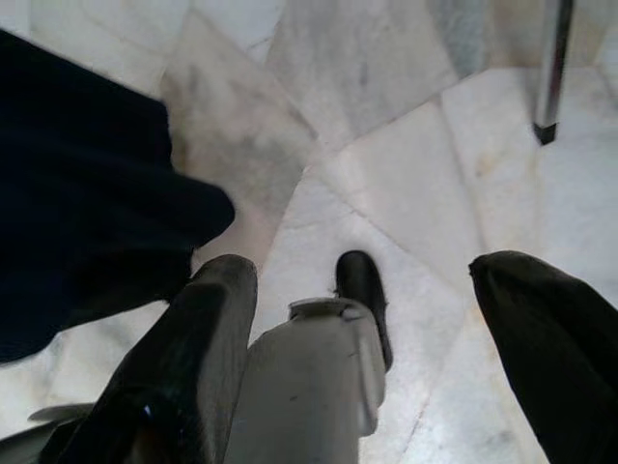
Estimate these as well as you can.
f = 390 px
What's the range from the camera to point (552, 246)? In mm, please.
589 millimetres

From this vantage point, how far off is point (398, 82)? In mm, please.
617 millimetres

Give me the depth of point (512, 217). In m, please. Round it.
0.60 metres

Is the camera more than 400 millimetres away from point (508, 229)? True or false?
true

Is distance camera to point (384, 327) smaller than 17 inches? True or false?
false

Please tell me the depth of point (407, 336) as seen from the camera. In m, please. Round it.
0.62 metres

